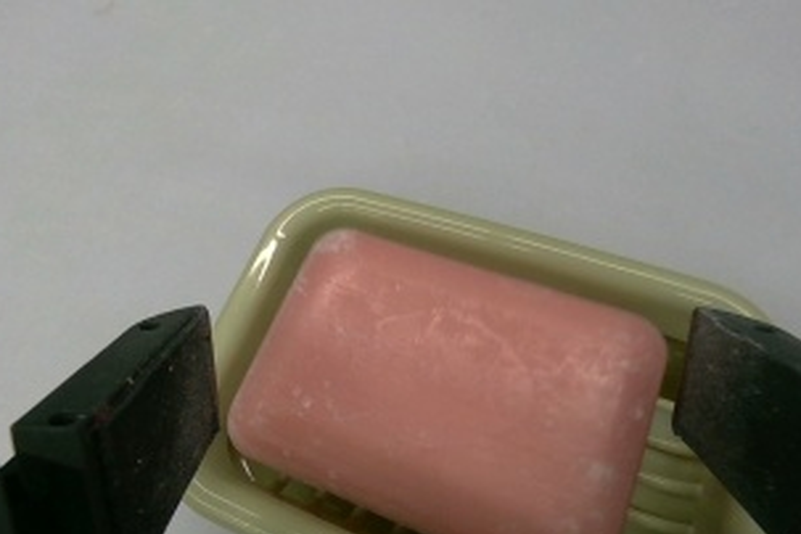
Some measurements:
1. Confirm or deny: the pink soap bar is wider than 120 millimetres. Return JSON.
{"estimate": false}
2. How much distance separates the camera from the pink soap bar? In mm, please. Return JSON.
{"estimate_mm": 109}
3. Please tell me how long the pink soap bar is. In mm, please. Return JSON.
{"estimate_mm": 75}
